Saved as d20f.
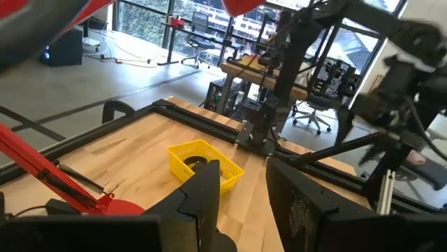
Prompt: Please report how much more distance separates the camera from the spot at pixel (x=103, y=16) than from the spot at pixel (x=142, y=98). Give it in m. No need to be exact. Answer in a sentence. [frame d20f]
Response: Subtracting the depth of the spot at pixel (x=142, y=98) from that of the spot at pixel (x=103, y=16) gives 2.0 m.

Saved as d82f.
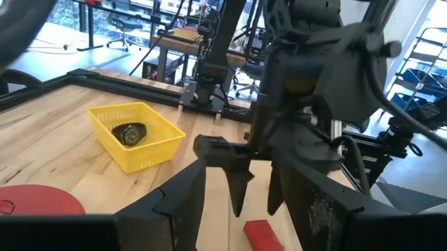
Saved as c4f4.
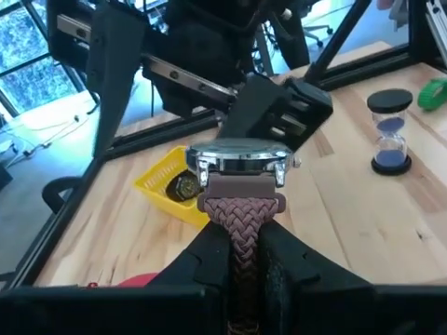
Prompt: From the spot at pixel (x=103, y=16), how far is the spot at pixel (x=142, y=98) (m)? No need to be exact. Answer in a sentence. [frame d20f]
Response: From the spot at pixel (x=103, y=16) to the spot at pixel (x=142, y=98) it is 3.2 m.

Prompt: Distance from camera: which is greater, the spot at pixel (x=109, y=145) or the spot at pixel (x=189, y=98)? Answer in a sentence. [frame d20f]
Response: Of the pair the spot at pixel (x=109, y=145) and the spot at pixel (x=189, y=98), the one farther out is the spot at pixel (x=189, y=98).

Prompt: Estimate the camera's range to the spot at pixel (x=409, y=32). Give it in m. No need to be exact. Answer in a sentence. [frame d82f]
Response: From the look of it, the spot at pixel (x=409, y=32) is 3.5 m from the camera.

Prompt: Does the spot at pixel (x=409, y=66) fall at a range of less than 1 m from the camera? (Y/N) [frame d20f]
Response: Y

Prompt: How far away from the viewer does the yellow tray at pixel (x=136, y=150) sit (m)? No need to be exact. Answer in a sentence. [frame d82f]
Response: From the lens, the yellow tray at pixel (x=136, y=150) is about 0.3 m away.

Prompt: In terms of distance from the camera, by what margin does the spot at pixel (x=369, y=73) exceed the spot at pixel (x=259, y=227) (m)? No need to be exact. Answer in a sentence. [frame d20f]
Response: The spot at pixel (x=369, y=73) is farther from the camera than the spot at pixel (x=259, y=227) by 3.2 m.

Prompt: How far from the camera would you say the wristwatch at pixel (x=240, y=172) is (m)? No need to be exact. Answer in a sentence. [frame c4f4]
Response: Measured from the camera, the wristwatch at pixel (x=240, y=172) is 0.1 m away.

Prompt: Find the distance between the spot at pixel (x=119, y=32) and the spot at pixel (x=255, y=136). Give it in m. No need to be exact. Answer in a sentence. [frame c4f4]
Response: The actual distance between the spot at pixel (x=119, y=32) and the spot at pixel (x=255, y=136) is close to 0.1 m.

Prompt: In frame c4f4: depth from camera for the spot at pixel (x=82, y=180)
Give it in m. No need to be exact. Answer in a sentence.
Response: In camera coordinates, the spot at pixel (x=82, y=180) has a depth of 0.6 m.

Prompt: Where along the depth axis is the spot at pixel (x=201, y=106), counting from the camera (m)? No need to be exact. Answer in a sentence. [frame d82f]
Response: The scene depth at the spot at pixel (x=201, y=106) is 0.6 m.

